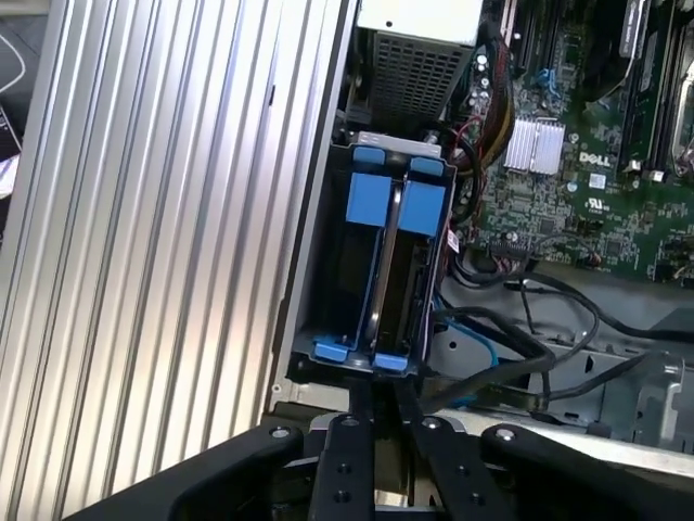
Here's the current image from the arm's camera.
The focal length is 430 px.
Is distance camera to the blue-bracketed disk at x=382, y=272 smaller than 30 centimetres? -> Yes
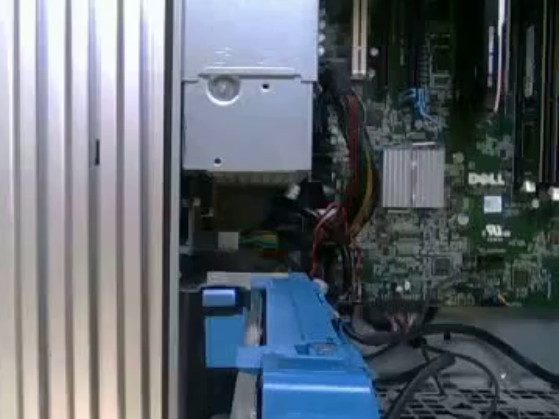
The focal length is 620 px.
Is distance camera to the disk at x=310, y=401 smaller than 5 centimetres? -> No
